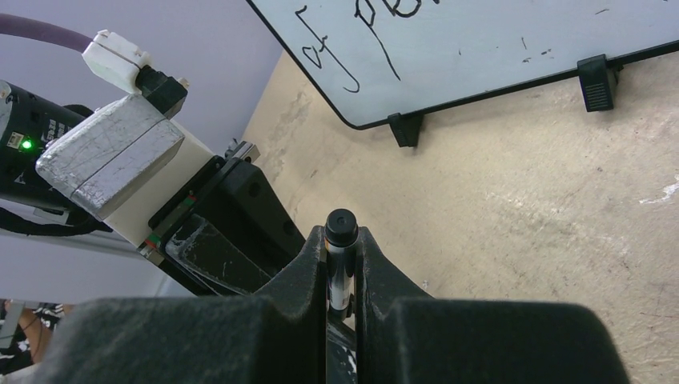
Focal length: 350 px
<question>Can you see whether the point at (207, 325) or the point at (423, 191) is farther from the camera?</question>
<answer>the point at (423, 191)</answer>
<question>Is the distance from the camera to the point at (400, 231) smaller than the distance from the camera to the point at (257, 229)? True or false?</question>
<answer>false</answer>
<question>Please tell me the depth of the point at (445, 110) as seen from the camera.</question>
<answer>30.8 centimeters</answer>
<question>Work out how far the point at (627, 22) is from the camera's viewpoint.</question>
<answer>17.2 centimeters</answer>
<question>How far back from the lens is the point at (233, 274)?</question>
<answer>17.8 centimeters</answer>
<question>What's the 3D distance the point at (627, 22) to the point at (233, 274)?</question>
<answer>23.5 centimeters</answer>
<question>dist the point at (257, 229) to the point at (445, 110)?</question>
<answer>20.5 centimeters</answer>
